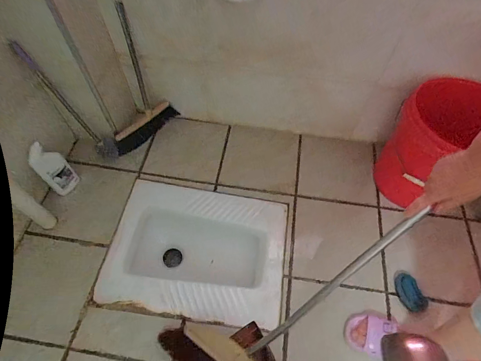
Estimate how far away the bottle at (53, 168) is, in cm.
103.5
